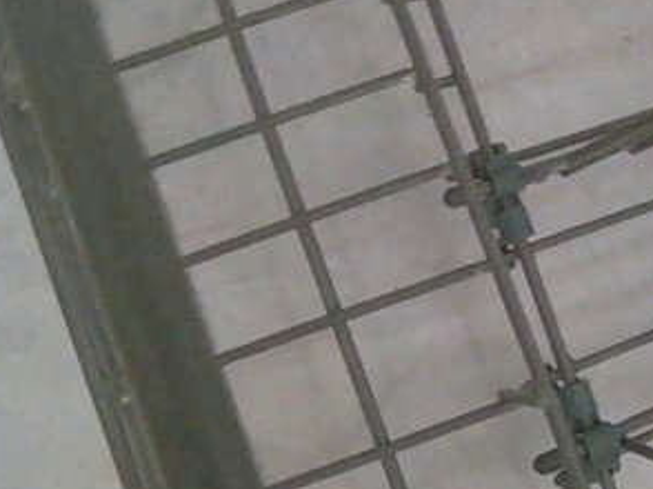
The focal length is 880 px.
> Where along the depth axis is pixel column 338, row 236, counting from the camera? (Unit: mm) No need to be exact.
290 millimetres.
> Please report the distance between the lens and pixel column 58, row 316. (Unit: mm) No need to be exact.
272 millimetres.
> In three-dimensional space, how far apart are pixel column 105, row 181 and pixel column 629, row 487? (Unit: mm) No need to be exact.
245 millimetres.
> Need to know if pixel column 549, row 83 is further from the camera than pixel column 105, row 181. (Y/N)
Y.
> Does pixel column 365, row 132 fall at a range of less than 730 millimetres from the camera? (Y/N)
Y.
